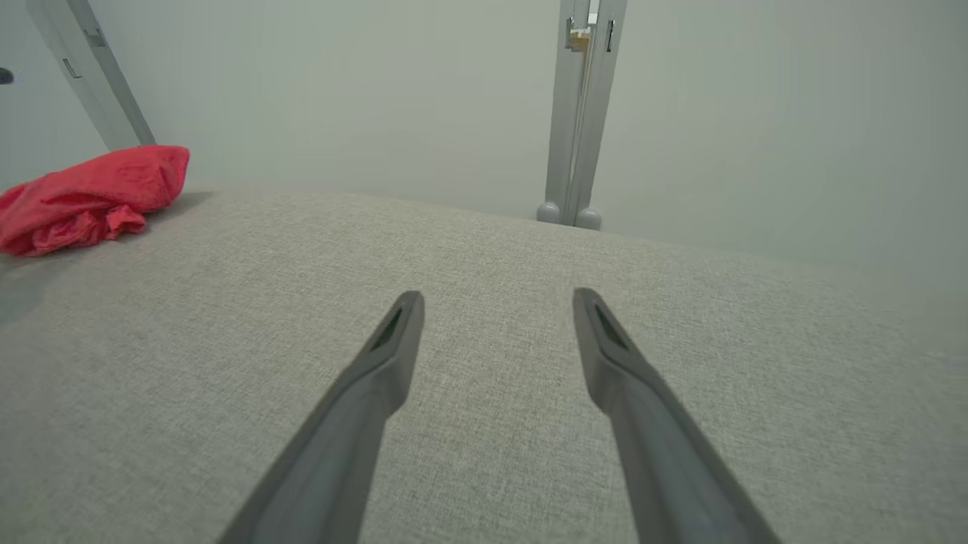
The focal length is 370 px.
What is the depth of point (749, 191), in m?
0.517
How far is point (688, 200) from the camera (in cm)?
55.5
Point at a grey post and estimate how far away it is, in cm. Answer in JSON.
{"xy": [578, 112], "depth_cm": 54.0}
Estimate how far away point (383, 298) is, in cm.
24.5
